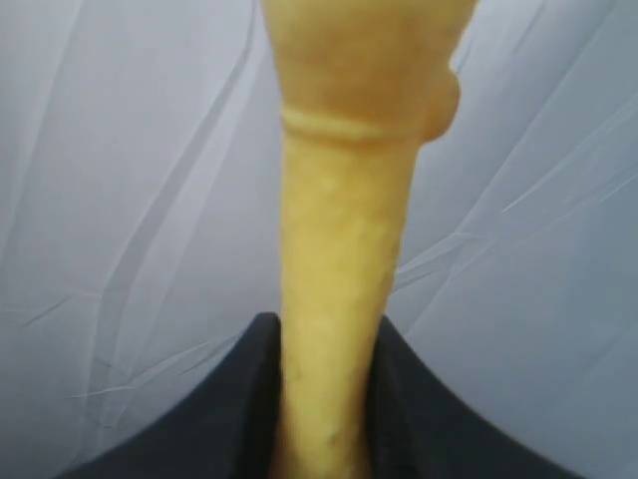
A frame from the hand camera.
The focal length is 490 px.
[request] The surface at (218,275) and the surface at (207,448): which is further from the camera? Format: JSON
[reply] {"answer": "surface at (218,275)"}
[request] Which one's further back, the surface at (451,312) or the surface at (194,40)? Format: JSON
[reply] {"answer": "surface at (451,312)"}
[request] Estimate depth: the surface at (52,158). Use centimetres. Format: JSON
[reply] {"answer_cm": 41.8}
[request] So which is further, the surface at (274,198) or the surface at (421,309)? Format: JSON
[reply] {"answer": "surface at (421,309)"}
